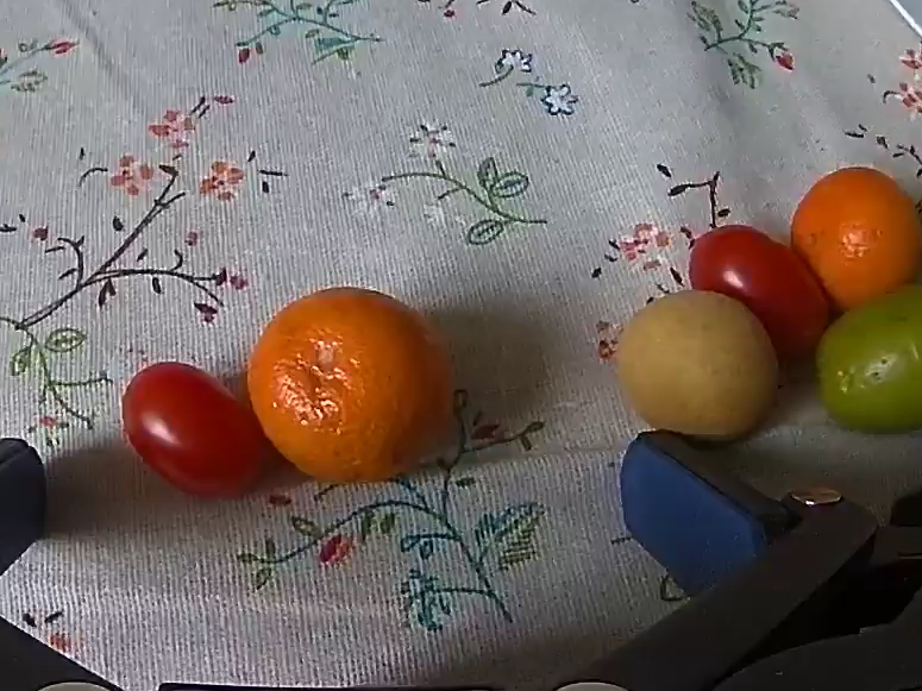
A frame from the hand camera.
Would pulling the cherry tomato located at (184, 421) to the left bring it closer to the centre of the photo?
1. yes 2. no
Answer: 2.
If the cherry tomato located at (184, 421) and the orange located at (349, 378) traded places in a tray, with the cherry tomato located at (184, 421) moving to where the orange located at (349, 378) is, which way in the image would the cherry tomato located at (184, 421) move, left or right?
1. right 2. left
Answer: 1.
